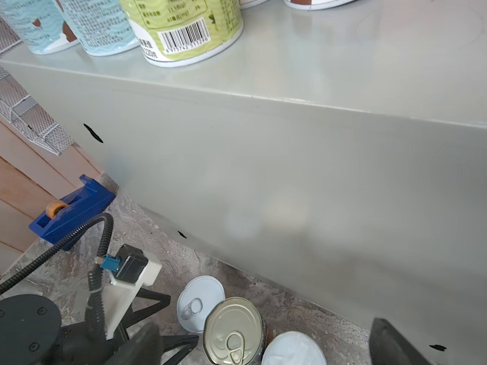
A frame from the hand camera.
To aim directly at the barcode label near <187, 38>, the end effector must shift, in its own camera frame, up.
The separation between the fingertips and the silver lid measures 9 inches.
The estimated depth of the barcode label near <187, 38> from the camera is 6 inches.
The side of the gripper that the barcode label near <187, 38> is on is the left.
